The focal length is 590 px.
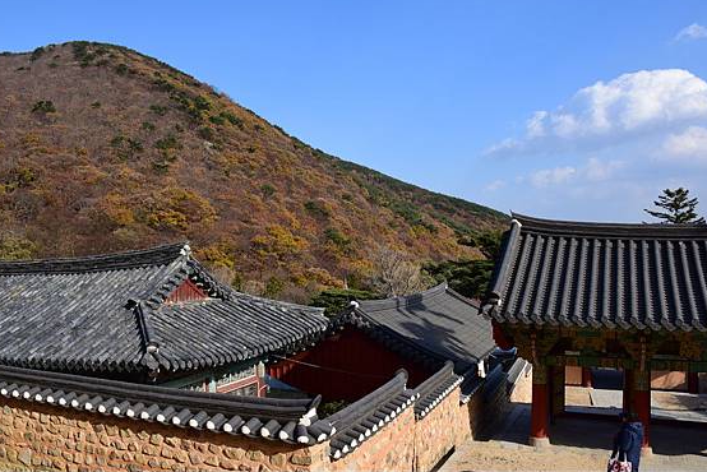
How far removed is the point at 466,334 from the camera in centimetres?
1723

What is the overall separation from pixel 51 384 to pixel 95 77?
6539 centimetres

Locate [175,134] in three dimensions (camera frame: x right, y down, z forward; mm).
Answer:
(-16925, -9639, 56019)

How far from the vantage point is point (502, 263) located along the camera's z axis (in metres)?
10.8

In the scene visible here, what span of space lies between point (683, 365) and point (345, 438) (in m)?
6.13

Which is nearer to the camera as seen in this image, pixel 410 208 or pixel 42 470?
pixel 42 470

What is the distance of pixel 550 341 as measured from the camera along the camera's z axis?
10.3 m

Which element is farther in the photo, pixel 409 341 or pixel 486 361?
pixel 486 361

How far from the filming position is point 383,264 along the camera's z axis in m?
36.5

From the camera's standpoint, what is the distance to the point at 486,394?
43.7ft

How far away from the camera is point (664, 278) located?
10343 millimetres

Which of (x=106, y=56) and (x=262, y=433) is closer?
(x=262, y=433)

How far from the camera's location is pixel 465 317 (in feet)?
64.4

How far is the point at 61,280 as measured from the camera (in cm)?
1463

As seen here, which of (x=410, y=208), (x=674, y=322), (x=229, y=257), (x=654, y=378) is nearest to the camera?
(x=674, y=322)

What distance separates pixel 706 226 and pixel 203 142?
50469 millimetres

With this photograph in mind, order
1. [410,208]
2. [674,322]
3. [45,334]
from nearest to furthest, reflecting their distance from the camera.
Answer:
[674,322] < [45,334] < [410,208]

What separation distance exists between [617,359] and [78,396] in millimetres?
8668

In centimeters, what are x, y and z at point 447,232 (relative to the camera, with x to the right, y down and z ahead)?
(1037, -35, 6543)

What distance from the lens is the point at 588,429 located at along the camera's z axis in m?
12.0

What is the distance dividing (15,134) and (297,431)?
5477 cm

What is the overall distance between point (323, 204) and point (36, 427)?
141 feet

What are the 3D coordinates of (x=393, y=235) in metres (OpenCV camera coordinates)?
(3.64, -0.05, 53.64)
